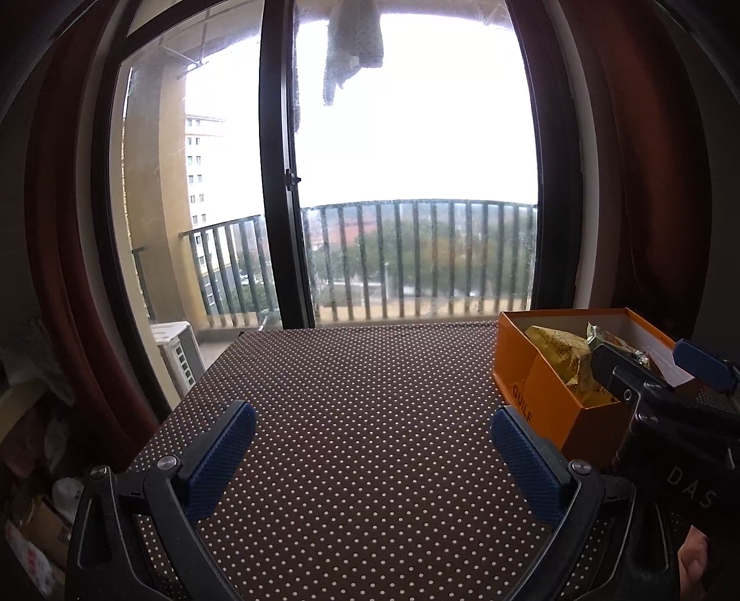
Distance of the point at (311, 516) from the lens (inches)?
Approx. 8.9 in.

Could you estimate how far the point at (487, 358) is from the camera (inches)?
Approx. 18.5 in.

Find the depth of the point at (208, 453). [inches]
Approx. 2.8 in.

From the camera, how far is the point at (414, 524) (inches)?
Approx. 8.4 in.

